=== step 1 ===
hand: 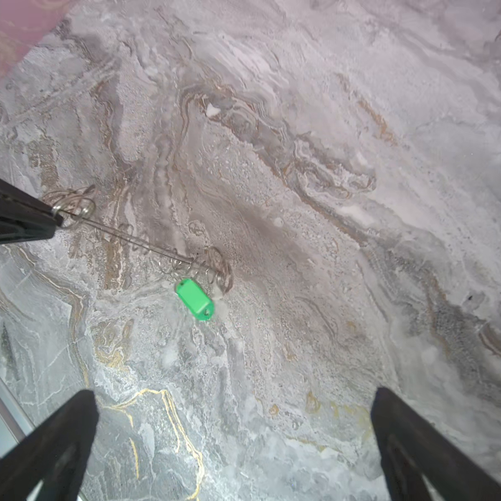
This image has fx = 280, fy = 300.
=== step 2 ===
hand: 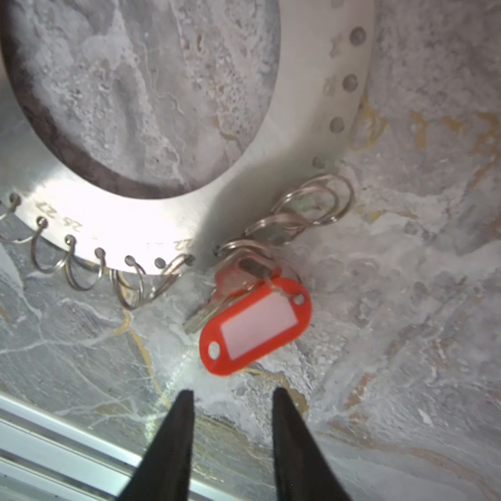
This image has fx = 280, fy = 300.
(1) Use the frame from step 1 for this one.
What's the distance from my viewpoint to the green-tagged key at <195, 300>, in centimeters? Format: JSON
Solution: {"answer_cm": 27.2}
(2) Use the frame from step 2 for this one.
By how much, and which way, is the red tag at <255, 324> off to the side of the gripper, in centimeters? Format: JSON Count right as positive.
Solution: {"right_cm": 1.0}
